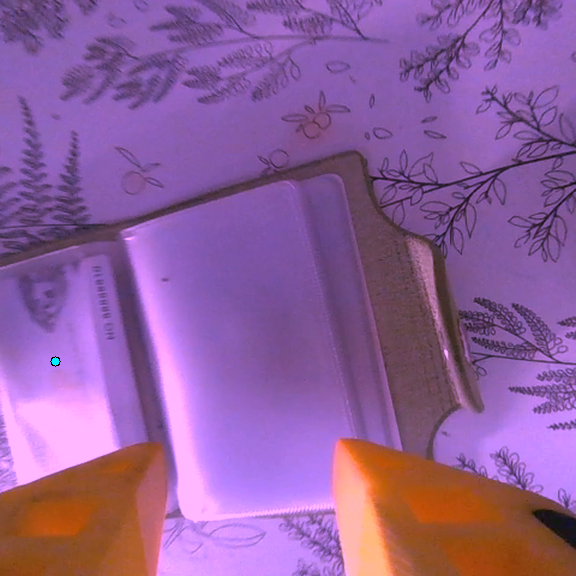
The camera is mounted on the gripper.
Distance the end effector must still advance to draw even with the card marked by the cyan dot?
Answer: 3 inches
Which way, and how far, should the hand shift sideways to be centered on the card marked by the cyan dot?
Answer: left: 3 inches
